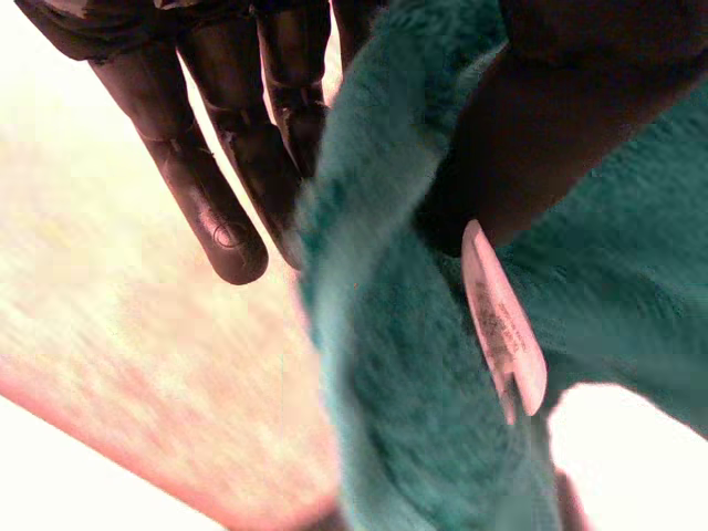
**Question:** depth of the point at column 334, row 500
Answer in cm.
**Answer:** I'd estimate 70.6 cm.

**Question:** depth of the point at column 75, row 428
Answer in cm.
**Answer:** I'd estimate 62.5 cm.

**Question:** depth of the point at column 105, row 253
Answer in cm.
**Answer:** I'd estimate 62.9 cm.

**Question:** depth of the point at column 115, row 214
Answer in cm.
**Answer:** I'd estimate 63.1 cm.

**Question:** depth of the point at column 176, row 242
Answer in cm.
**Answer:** I'd estimate 65.0 cm.

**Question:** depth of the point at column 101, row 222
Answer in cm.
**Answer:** I'd estimate 62.7 cm.

